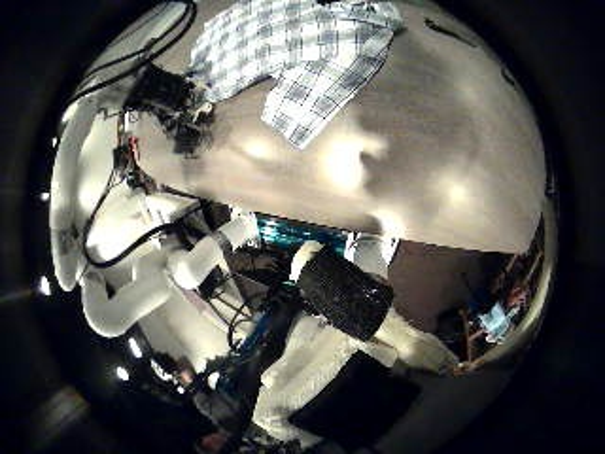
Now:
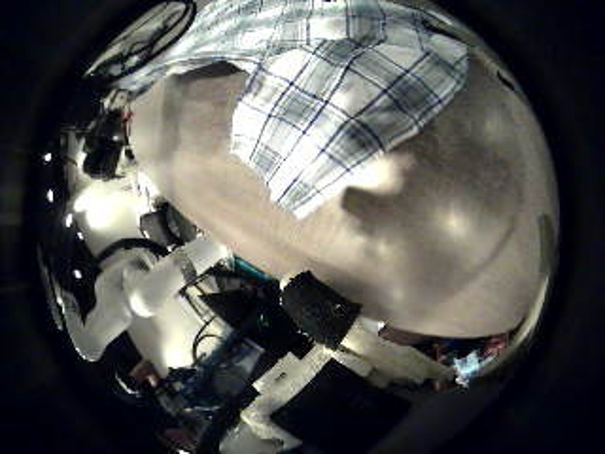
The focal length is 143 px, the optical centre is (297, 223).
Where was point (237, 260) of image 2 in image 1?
[263, 236]
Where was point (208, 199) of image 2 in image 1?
[242, 178]
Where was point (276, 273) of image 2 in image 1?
[298, 215]
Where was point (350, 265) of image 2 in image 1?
[342, 188]
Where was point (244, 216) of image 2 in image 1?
[272, 179]
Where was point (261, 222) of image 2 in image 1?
[284, 178]
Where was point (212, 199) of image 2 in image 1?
[246, 177]
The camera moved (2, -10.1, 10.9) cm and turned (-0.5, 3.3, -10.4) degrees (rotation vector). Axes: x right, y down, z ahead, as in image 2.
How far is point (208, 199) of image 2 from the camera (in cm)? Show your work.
Same point in image 1: (242, 178)
Lens distortion: too large to triangulate
Depth by eye ≈ 22.5 cm
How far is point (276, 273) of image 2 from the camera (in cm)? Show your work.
Same point in image 1: (298, 215)
Lens distortion: small
Corrected for the turn = (298, 215) rotated by (0.5, -3.3, 10.4) degrees = (291, 213)
Parallax in y = 213 − 273 = -60 px
Pixels from centre = 213 − 223 = -10 px
Depth = (focal length × move down − pixels from centre × move ahead) / parallax = (143 × (-10.1) − (-10) × 10.9) / (-60) = (-1444.3 − (-109)) / (-60) = -1335.3 / (-60) = 22.3 cm
